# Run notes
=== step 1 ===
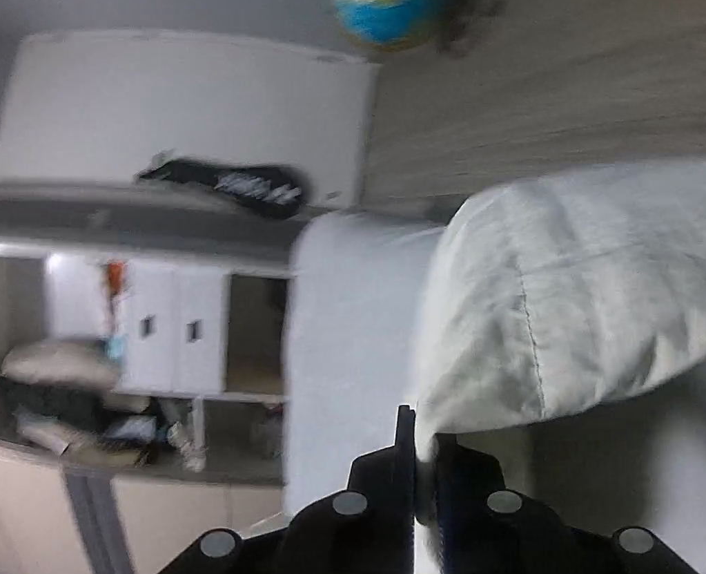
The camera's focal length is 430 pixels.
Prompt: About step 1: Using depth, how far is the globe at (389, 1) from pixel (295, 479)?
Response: Roughly 1.17 metres

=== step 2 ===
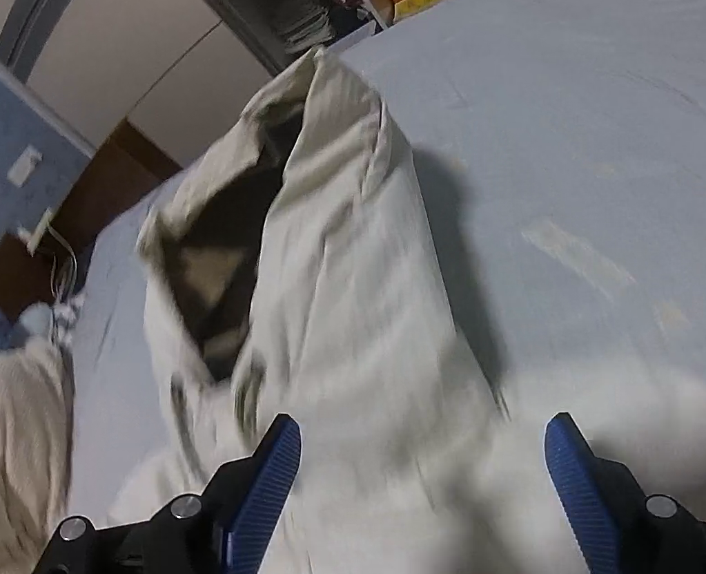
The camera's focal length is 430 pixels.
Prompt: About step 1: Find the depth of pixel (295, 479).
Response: Roughly 0.90 metres

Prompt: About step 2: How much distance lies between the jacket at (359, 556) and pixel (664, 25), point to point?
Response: Roughly 0.49 metres

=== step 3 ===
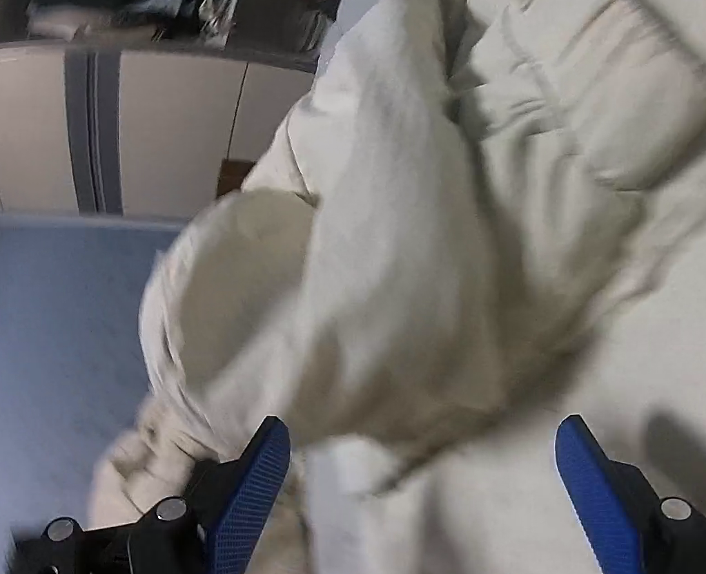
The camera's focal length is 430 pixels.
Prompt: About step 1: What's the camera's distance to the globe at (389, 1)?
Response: Roughly 0.89 metres

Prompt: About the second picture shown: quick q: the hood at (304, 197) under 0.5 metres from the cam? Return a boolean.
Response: True

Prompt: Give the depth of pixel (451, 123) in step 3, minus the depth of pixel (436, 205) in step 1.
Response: -1.00 metres

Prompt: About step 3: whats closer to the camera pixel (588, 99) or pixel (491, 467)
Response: Pixel (588, 99)

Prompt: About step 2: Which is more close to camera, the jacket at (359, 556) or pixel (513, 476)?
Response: Pixel (513, 476)

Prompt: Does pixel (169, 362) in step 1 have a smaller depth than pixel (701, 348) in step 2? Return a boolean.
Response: False

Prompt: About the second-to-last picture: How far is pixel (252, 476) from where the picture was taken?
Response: Roughly 0.09 metres

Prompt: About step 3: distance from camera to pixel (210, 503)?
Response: Roughly 0.08 metres

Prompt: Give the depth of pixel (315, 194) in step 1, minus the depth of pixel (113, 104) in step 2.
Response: 0.58 metres

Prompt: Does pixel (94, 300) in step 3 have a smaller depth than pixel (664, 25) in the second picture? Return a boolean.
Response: False

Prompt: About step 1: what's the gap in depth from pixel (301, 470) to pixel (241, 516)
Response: Roughly 0.69 metres

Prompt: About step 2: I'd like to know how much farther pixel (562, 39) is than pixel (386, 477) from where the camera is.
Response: Roughly 0.15 metres

